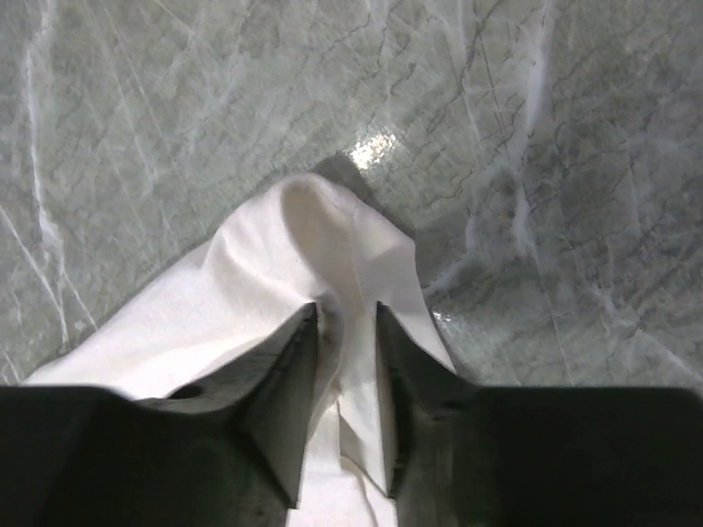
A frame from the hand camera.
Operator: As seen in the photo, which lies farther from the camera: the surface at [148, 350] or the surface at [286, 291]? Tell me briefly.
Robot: The surface at [148, 350], it's more distant.
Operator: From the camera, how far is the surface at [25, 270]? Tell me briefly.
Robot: Roughly 0.23m.
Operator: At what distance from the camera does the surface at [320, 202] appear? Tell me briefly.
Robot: Its depth is about 0.14m.
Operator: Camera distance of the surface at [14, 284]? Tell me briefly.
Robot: Maybe 0.24m.
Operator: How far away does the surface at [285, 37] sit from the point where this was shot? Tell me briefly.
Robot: 0.14m from the camera.
